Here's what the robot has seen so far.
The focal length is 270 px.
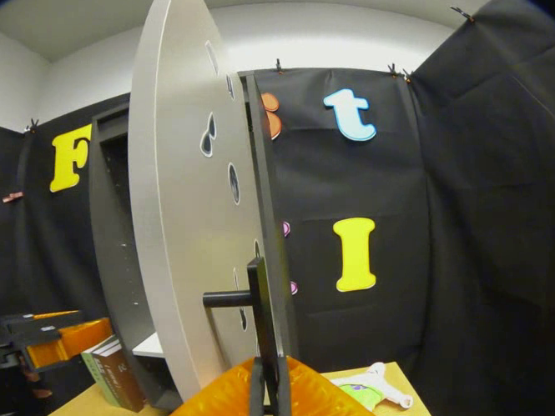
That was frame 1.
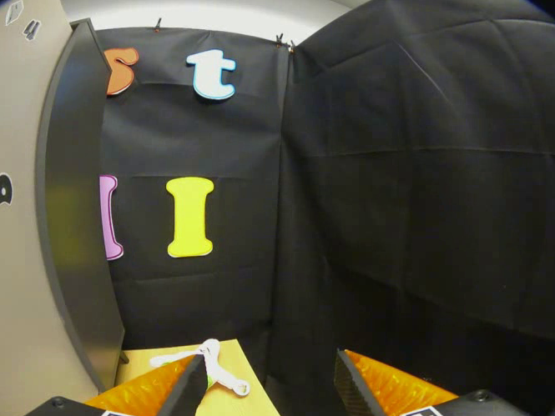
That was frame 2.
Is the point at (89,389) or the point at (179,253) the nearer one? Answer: point at (89,389)
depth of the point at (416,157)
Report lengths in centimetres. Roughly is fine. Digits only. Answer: 52
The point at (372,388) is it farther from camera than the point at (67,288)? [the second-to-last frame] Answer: No
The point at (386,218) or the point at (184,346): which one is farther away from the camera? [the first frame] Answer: point at (386,218)
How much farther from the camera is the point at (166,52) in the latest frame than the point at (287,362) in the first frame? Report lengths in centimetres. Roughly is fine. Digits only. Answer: 61
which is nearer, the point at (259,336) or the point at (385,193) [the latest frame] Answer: point at (385,193)
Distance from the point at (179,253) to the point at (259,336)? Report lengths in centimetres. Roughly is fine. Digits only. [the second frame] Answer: 53
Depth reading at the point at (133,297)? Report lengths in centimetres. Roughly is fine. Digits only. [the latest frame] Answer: 71
